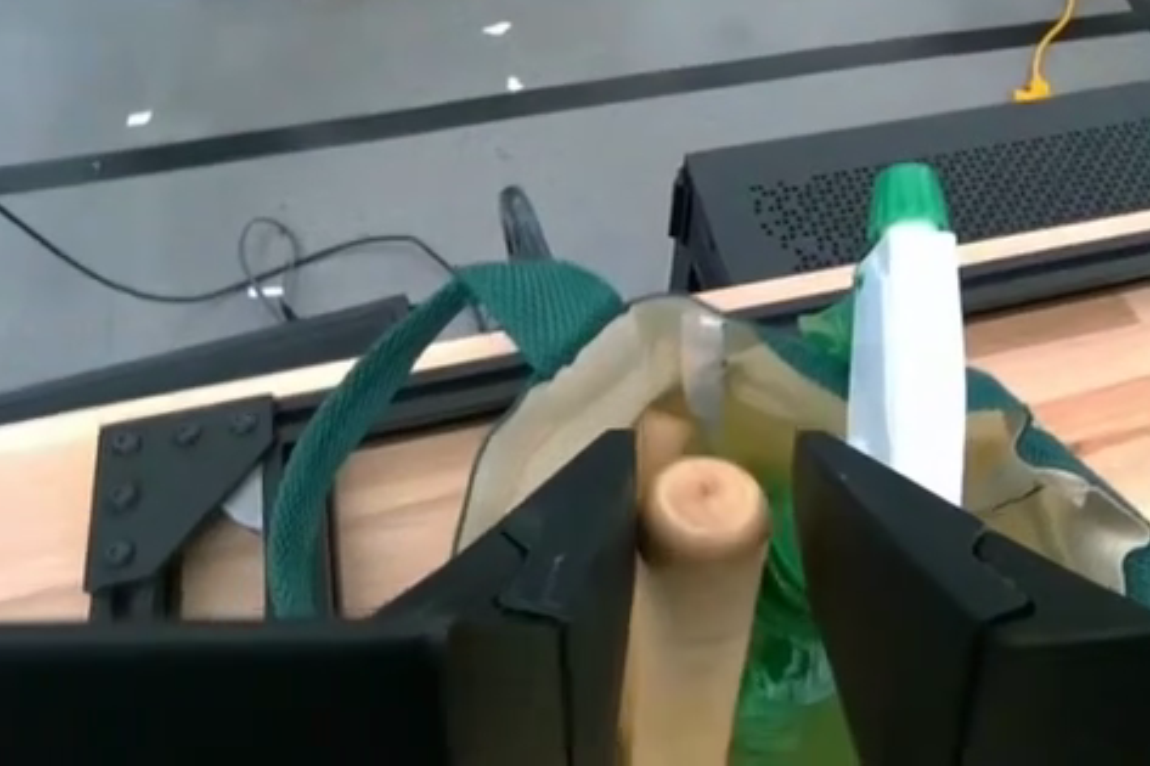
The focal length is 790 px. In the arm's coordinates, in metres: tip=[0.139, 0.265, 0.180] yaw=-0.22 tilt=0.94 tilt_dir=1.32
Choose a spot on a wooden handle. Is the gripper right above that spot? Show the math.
Wooden handle: at (703, 514)
Going straight down, the gripper lands at: (721, 472)
Gap right in the image ~ -0.003 m
Gap up in the image ~ -0.009 m
Image right, in the arm's axes = (cos(yaw), sin(yaw)) = (cos(-0.22), sin(-0.22)) = (0.976, -0.218)
Image up, in the arm's axes = (-sin(yaw), cos(yaw)) = (0.218, 0.976)
Move = gap right * image right + gap up * image up = -0.003 * (0.976, -0.218) + (-0.009) * (0.218, 0.976) = (-0.005, -0.008) m
Target = tip + move = (0.139, 0.265) + (-0.005, -0.008) = (0.134, 0.257) m
Distance to move = sqrt((-0.005)**2 + (-0.008)**2) = 0.009 m
Lined up (within 0.02 m)? 0.009 < 0.02, so yes
